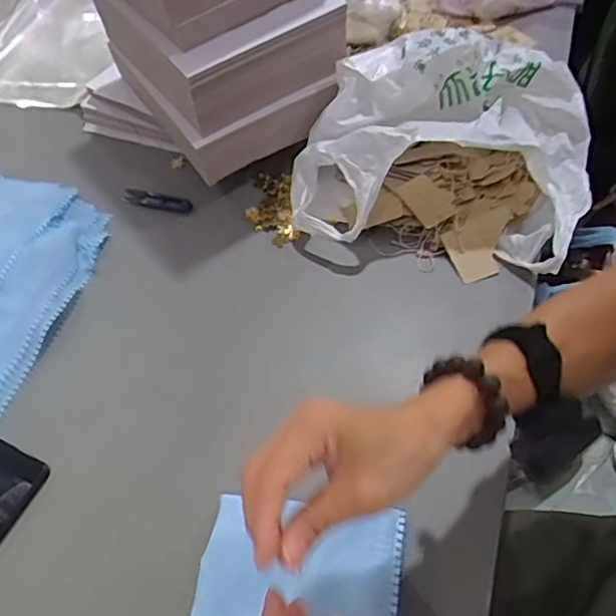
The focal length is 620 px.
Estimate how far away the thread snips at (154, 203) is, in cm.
77.3
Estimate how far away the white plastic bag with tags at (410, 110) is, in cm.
68.4
